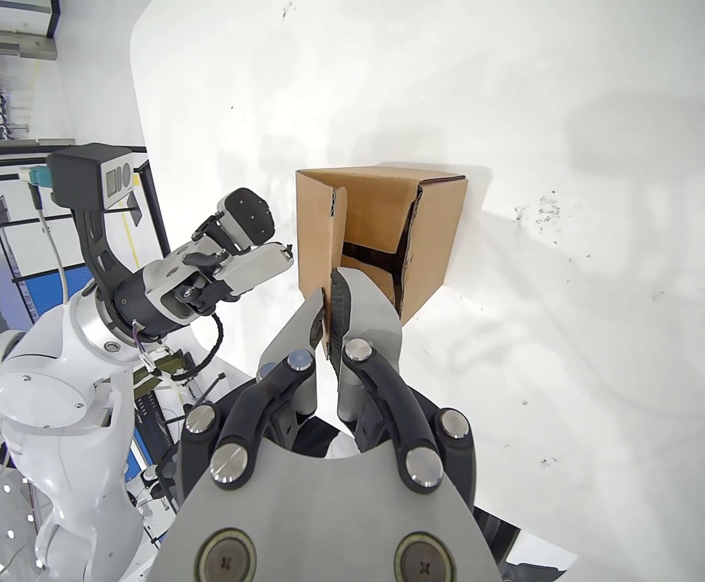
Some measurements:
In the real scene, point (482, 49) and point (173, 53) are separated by 40.0 cm, point to point.
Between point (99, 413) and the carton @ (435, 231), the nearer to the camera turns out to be the carton @ (435, 231).
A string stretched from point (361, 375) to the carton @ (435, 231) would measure 10.6 cm.
